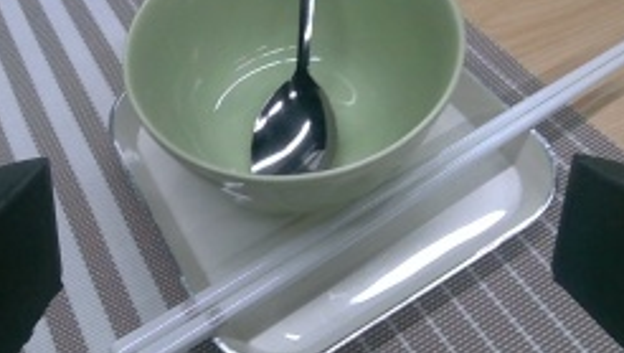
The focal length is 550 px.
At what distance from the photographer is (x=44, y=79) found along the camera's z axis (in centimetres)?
27.6

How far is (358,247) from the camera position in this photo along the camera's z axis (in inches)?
8.86

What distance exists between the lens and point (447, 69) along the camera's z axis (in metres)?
0.195

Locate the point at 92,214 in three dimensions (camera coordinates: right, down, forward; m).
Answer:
(-0.098, 0.017, 0.237)

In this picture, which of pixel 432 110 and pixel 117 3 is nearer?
pixel 432 110

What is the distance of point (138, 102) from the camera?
0.182m

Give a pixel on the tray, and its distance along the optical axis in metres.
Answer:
(473, 237), 0.227 metres

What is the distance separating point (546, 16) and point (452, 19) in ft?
0.383

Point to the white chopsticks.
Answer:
[381,191]

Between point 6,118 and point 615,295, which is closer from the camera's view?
point 615,295

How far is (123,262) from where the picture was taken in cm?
22.6

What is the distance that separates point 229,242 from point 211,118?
5.5cm

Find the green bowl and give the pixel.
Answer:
[219,59]

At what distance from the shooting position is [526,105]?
234 millimetres

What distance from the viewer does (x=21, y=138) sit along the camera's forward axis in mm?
258

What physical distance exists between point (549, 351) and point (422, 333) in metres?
0.044

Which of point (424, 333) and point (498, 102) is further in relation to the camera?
point (498, 102)

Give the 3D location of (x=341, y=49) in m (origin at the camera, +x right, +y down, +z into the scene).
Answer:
(0.013, -0.058, 0.254)

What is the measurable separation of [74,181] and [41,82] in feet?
0.224

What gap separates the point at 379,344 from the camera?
0.689ft
